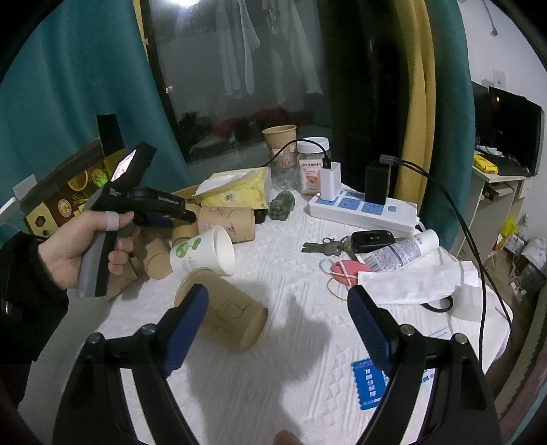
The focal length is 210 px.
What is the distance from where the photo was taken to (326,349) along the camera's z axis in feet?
0.629

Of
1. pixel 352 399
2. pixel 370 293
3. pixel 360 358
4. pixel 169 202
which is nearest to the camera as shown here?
pixel 352 399

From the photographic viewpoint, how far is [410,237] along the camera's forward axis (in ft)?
0.844

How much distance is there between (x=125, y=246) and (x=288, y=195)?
29.9 centimetres

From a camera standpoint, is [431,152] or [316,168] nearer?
[316,168]

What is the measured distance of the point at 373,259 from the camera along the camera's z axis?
262mm

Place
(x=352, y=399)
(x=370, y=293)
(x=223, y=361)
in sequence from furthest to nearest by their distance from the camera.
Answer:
(x=370, y=293)
(x=223, y=361)
(x=352, y=399)

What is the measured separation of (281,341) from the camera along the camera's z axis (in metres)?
0.209

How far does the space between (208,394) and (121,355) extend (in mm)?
170

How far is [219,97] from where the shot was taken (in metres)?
0.728

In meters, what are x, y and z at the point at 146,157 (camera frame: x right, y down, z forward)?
(-0.184, -0.102, 0.244)

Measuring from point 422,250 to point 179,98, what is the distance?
0.901 metres

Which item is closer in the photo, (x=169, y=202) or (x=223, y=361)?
(x=223, y=361)

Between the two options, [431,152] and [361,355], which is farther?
[431,152]

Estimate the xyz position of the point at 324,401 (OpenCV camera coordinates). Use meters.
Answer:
(0.046, 0.163, 0.146)

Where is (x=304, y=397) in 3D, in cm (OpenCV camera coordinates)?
(2.7, 16.2, 15.3)

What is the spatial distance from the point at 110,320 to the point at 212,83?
87.4 centimetres

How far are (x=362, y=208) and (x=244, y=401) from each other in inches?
12.81

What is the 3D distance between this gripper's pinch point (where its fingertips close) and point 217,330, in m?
0.102

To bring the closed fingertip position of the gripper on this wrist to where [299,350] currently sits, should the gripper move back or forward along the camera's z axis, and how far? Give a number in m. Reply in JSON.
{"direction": "forward", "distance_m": 0.068}

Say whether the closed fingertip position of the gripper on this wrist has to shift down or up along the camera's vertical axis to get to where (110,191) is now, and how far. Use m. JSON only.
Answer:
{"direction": "up", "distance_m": 0.081}

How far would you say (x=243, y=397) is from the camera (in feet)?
0.526

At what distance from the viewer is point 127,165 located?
212mm

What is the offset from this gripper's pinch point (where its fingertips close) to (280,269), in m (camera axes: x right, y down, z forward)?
(0.005, 0.021, 0.170)

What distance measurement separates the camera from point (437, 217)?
66.3 cm

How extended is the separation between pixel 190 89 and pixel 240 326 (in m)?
0.858

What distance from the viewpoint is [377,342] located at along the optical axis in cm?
7.2
